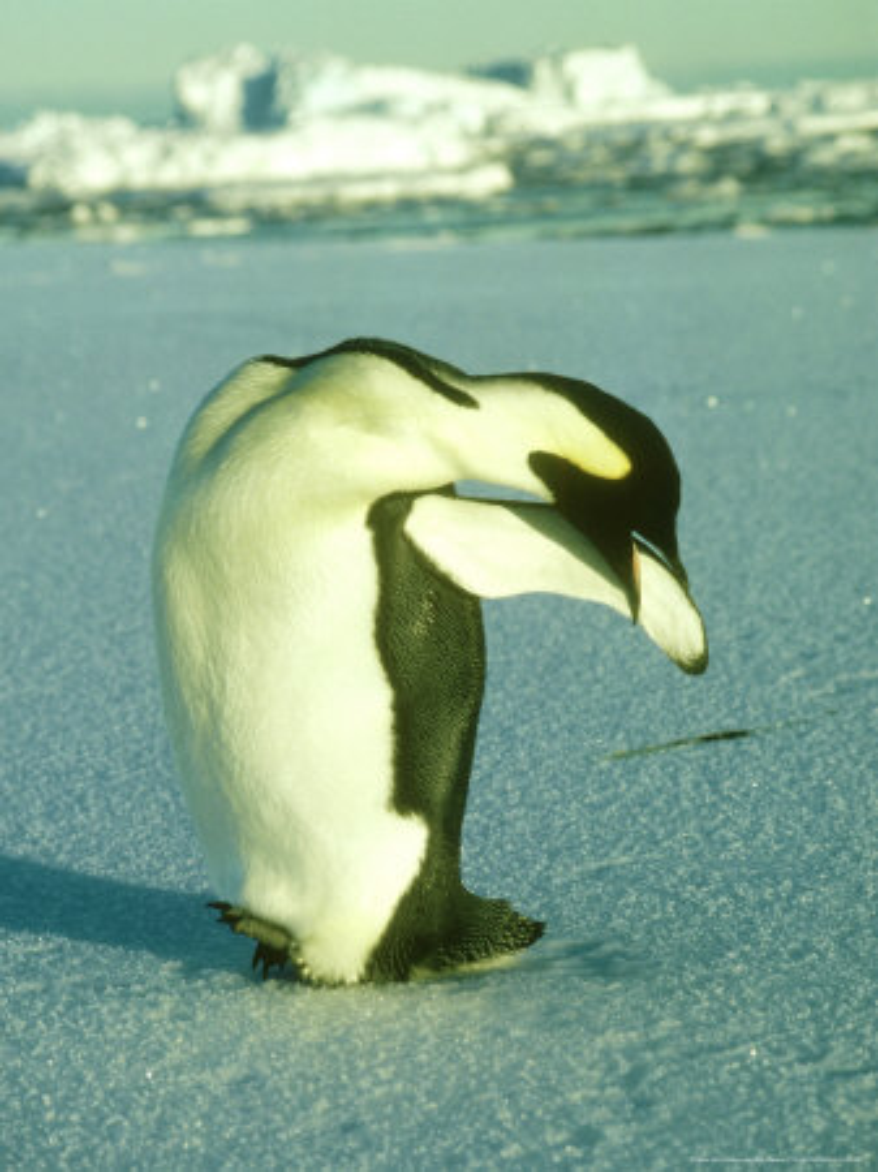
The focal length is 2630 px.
The emperor penguin at (379, 631) sits 3.3 m from the camera.
Of the spot at pixel (655, 962) and the spot at pixel (605, 704), the more remote from the camera is the spot at pixel (605, 704).
distance from the spot at pixel (655, 962) to the emperor penguin at (379, 631) is roughly 0.6 m
In camera coordinates, the spot at pixel (551, 720) has a depth of 4.5 m.
